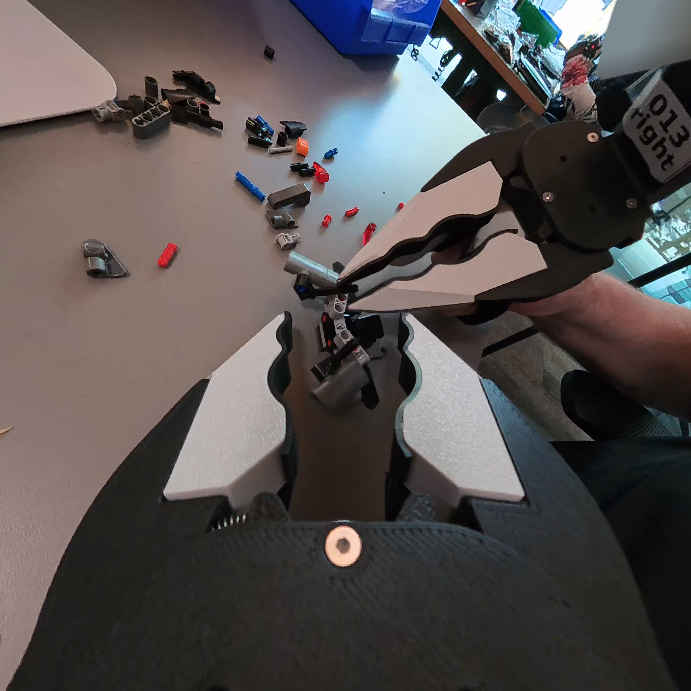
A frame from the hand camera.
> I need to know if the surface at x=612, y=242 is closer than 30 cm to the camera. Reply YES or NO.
YES
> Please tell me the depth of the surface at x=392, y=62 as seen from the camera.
45.6 cm from the camera.
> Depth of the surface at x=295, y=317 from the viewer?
I'd estimate 18.0 cm.
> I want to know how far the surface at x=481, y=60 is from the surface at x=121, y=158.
They're about 164.8 cm apart.
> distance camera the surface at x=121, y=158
Around 16.9 cm.
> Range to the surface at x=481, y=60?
I'd estimate 120.6 cm.
